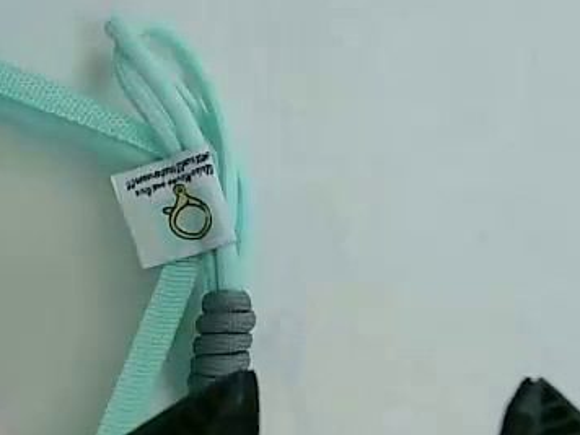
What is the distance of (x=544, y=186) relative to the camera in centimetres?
26.6

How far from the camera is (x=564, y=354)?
25.2cm

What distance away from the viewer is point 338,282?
24.3 cm

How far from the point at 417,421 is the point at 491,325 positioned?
0.042 metres

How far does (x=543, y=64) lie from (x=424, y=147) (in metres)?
0.059

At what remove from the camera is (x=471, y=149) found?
0.264 meters

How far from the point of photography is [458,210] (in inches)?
10.14

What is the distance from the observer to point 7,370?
218mm

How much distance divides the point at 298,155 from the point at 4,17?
104 millimetres

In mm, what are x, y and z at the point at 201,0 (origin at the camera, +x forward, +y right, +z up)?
(259, -30, 73)

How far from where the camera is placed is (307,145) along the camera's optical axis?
0.253 meters

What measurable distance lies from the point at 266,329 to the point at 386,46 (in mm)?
111

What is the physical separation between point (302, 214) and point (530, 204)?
0.274 ft

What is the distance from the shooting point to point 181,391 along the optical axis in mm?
224

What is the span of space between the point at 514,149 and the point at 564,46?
1.84 inches

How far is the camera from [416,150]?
26.0 cm

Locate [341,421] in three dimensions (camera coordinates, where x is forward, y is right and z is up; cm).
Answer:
(23.2, 1.7, -6.6)

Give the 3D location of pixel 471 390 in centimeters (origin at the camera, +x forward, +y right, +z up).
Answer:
(24.3, 6.1, -5.8)
